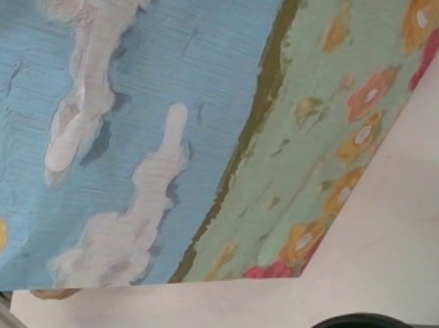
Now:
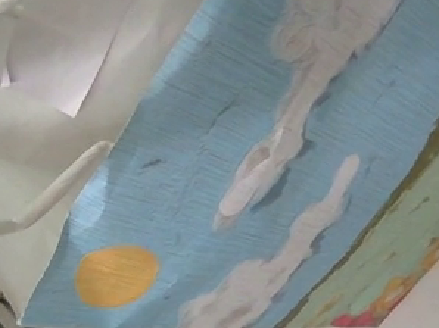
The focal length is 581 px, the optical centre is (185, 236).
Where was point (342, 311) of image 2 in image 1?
[249, 262]
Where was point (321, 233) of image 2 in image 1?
[172, 182]
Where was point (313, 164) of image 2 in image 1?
[134, 115]
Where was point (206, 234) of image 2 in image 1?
[43, 191]
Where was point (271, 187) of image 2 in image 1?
[96, 141]
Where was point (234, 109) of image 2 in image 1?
[26, 71]
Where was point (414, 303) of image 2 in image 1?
[328, 249]
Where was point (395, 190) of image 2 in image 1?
[243, 134]
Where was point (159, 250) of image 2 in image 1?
[0, 209]
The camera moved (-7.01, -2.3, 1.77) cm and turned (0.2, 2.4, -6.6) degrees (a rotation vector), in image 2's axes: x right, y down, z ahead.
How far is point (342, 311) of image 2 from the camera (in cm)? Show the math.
Match in image 1: (249, 262)
Lens distortion: small
Corrected for the turn = (249, 262) rotated by (-0.2, -2.4, 6.6) degrees = (221, 270)
Shift in x = 221 − 342 = -121 px
Pixels from centre = 221 − 185 = 36 px
Depth = (focal length × move right − pixels from centre × move ahead) / shift = (581 × (-7.01) − 36 × 1.77) / (-121) = (-4072.81 − 63.72) / (-121) = -4136.53 / (-121) = 34.2 cm
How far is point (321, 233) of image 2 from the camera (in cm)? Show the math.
Match in image 1: (172, 182)
Lens distortion: small
Corrected for the turn = (172, 182) rotated by (-0.2, -2.4, 6.6) degrees = (154, 181)
Shift in x = 154 − 321 = -167 px
Pixels from centre = 154 − 185 = -31 px
Depth = (focal length × move right − pixels from centre × move ahead) / shift = (581 × (-7.01) − (-31) × 1.77) / (-167) = (-4072.81 − (-54.87)) / (-167) = -4017.94 / (-167) = 24.1 cm
